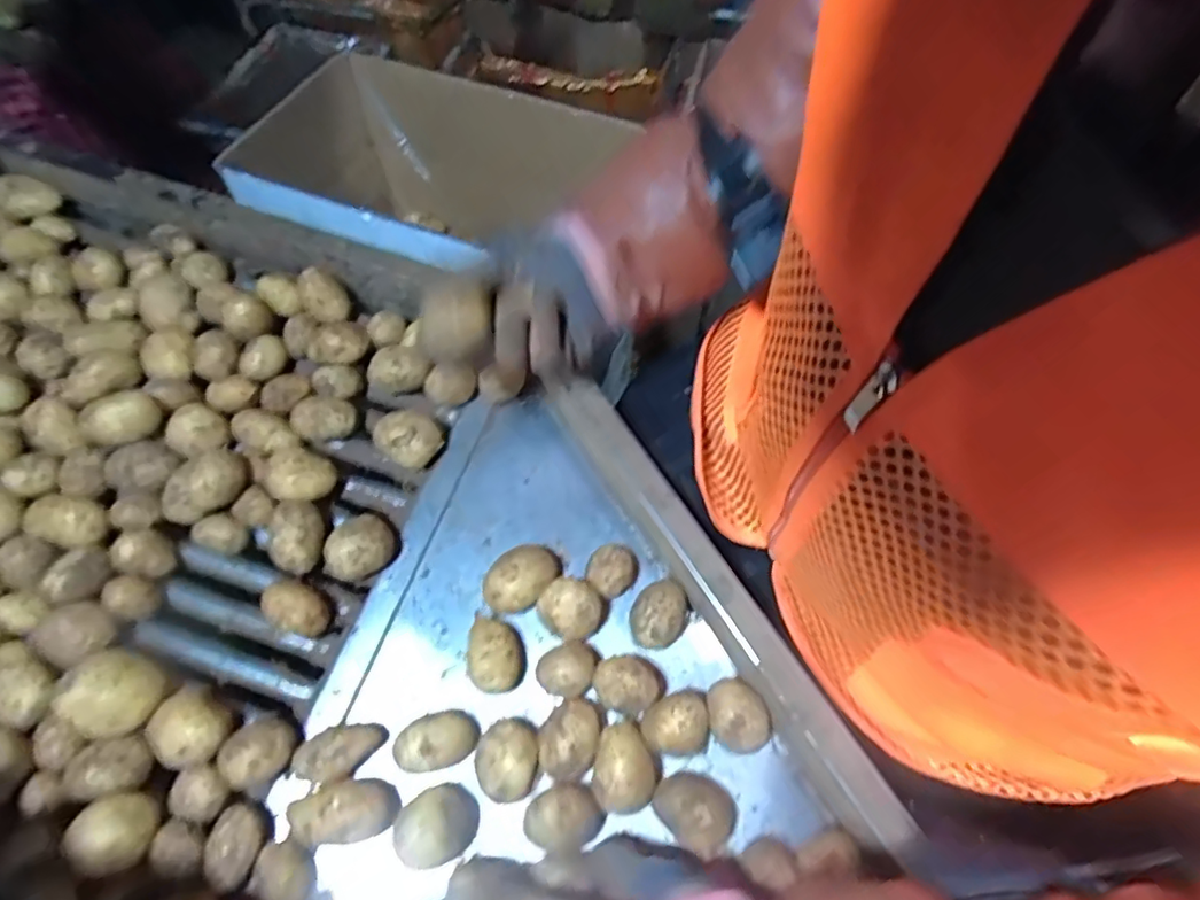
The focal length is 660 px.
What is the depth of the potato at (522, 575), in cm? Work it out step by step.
Edges: (546, 546), (492, 610)
Physical size ≈ 6.4 cm
Size in pixels = √((546 - 492)² + (610 - 546)²) = 84 px
Depth = focal length × physical size / size in pixels = 660 × 6.4 / 84 = 50.3 cm
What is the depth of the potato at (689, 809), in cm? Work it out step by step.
Edges: (656, 788), (732, 834)
Physical size ≈ 5.8 cm
Size in pixels = √((732 - 656)² + (834 - 788)²) = 89 px
Depth = focal length × physical size / size in pixels = 660 × 5.8 / 89 = 43.0 cm
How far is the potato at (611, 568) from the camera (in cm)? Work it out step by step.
Edges: (593, 587), (631, 550)
Physical size ≈ 4.1 cm
Size in pixels = √((631 - 593)² + (587 - 550)²) = 53 px
Depth = focal length × physical size / size in pixels = 660 × 4.1 / 53 = 51.1 cm
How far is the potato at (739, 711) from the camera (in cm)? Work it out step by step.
Edges: (738, 677), (738, 754)
Physical size ≈ 5.3 cm
Size in pixels = 754 - 677 = 77 px
Depth = focal length × physical size / size in pixels = 660 × 5.3 / 77 = 45.4 cm
